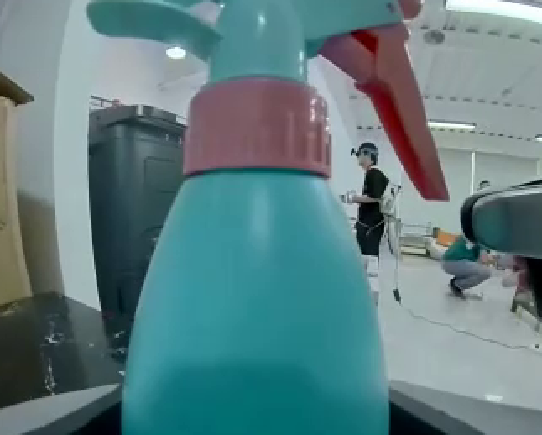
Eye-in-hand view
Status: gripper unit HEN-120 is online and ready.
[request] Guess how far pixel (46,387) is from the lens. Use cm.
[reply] 12.8
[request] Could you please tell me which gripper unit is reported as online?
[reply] The gripper unit reported as online is HEN-120.
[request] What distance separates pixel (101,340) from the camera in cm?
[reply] 21.3
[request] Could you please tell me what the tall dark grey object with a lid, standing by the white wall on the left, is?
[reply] It looks like a large plastic waste bin.
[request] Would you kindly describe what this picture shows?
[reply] A teal spray bottle with a pink collar and a red trigger fills the foreground of a bright white room, with a large dark bin on the left and two people in the background on the right.
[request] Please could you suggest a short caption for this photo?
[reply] Close-up in a bright workroom
